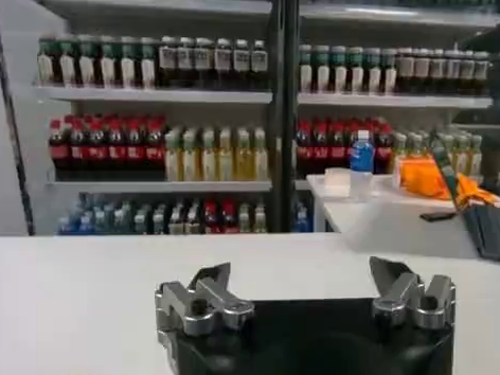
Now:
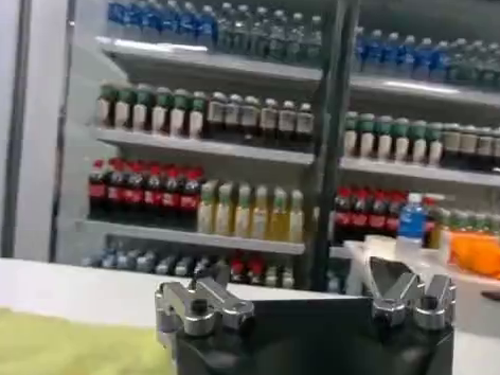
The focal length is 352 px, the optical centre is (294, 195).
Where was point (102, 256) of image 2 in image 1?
[79, 214]
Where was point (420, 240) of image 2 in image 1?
[369, 172]
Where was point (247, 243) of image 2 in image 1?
[217, 185]
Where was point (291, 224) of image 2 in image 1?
[257, 163]
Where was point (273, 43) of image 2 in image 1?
out of view
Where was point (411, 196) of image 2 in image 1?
[361, 133]
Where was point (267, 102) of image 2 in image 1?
[219, 42]
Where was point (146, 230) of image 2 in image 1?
[118, 185]
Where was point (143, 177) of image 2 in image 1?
[104, 132]
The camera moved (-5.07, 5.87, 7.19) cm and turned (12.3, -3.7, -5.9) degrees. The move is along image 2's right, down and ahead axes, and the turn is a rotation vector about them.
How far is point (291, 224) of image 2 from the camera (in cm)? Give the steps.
Same point in image 1: (257, 163)
Lens distortion: small
Corrected for the turn = (257, 163) rotated by (-12.3, 3.7, 5.9) degrees = (279, 236)
Disparity in x = 279 − 291 = -12 px
Pixels from centre = 279 − 294 = -15 px
Depth = (focal length × move right − pixels from centre × move ahead) ÷ disparity = (352 × (-5.07) − (-15) × 7.19) ÷ (-12) = (-1784.64 − (-107.85)) ÷ (-12) = -1676.79 ÷ (-12) = 139.7 cm
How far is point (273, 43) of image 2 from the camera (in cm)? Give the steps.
Same point in image 1: out of view, so can't triangulate
Estimated depth ≈ 142.5 cm
